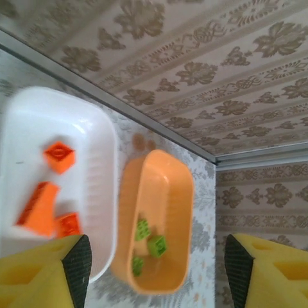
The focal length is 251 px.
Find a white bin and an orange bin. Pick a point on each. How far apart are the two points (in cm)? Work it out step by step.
White bin: at (100, 135), depth ≈ 41.3 cm
Orange bin: at (182, 186), depth ≈ 54.4 cm
Difference in the image plane ≈ 18.3 cm
Depth difference = 54.4 - 41.3 = 13.1 cm
Total distance = √(difference in the image plane² + depth difference²) = √(18.3² + 13.1²) = 22.5 cm
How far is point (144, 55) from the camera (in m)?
0.392
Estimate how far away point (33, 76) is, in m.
0.371
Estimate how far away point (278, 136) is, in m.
0.638
